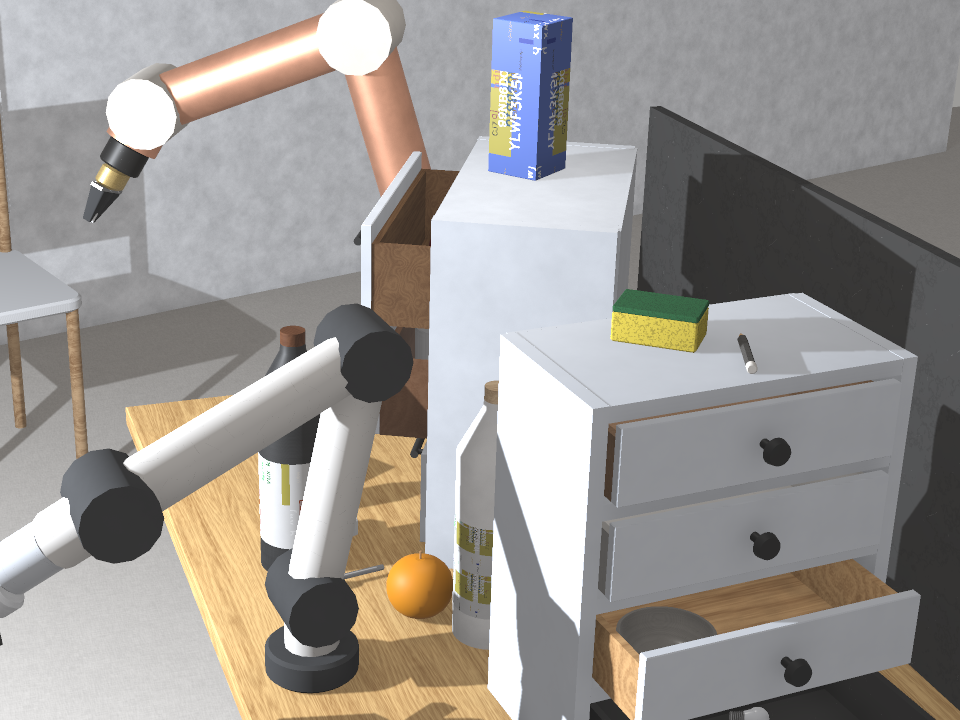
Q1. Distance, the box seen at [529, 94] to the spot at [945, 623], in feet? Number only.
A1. 2.7

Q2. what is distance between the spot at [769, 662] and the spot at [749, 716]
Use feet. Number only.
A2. 0.5

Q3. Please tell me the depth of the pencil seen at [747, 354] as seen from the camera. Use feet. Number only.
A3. 5.1

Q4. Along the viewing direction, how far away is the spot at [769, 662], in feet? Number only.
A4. 5.1

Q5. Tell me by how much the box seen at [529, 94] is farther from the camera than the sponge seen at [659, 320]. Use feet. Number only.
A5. 1.3

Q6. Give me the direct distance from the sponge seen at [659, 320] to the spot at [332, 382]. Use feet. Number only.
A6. 1.1

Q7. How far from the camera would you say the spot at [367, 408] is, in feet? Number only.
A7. 5.5

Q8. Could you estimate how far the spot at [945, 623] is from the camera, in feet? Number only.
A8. 6.5

